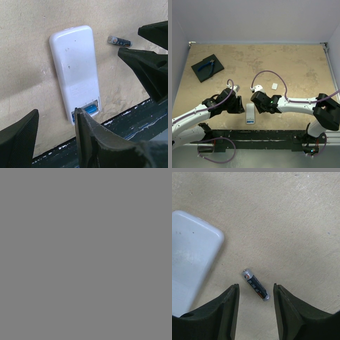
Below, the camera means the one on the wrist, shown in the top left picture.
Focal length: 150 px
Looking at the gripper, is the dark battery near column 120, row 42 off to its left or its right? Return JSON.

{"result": "right"}

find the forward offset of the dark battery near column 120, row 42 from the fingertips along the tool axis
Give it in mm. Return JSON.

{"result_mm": 108}

